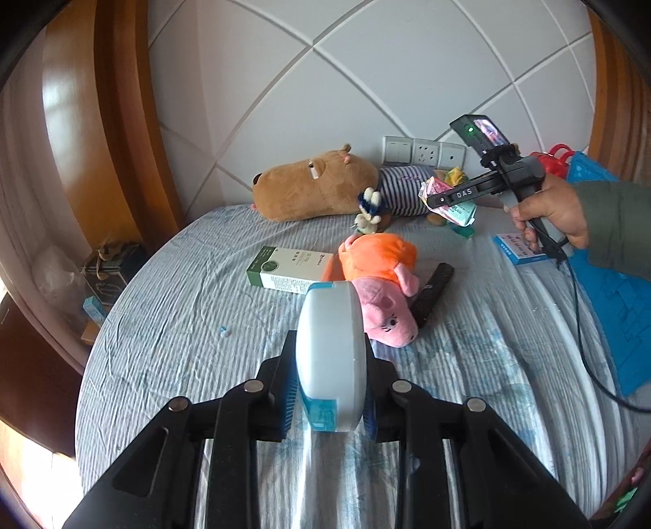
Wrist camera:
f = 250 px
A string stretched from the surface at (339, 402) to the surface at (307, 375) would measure 15 millimeters.
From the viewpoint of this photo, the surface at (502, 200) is 258 millimeters away.
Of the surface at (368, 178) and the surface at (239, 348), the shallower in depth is the surface at (239, 348).
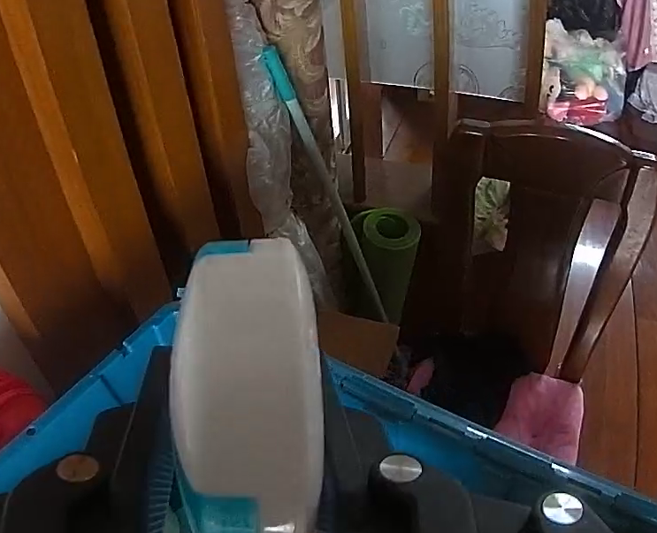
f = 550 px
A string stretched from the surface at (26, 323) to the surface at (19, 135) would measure 227 millimeters.
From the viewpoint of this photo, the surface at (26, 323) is 570 millimeters away.
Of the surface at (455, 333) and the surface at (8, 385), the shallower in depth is the surface at (8, 385).
